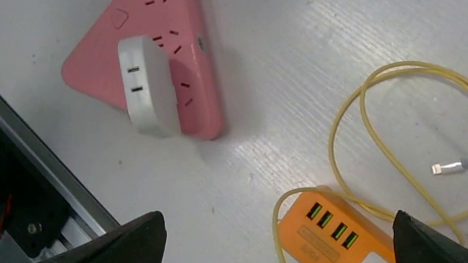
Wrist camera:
[request] If the image is turned a quarter turn counterclockwise, does the white adapter at <148, 83> end up lower or higher than the orange power strip at <329, 236>?
[reply] lower
[request] With y growing downward, would a filter keeping objects whose y is smaller than the y of the white adapter at <148, 83> keep the orange power strip at <329, 236>?
[reply] no
[request] If detections are sorted by top-left-origin y in descending order, which comes first, the orange power strip at <329, 236> or the pink triangular power strip at <161, 2>?
[reply] the orange power strip
[request] Which half of the frame is the worse place to drop a tool that must not touch the white adapter at <148, 83>, right or left?
[reply] left
[request] Which side edge of the image, left or right, would the pink triangular power strip at <161, 2> reach first if pushed sideways along the shortest route out?
[reply] left
[request] Sweeping a vertical line from the image's left edge toward its right, would it reach the orange power strip at <329, 236> before the pink triangular power strip at <161, 2>?
[reply] no
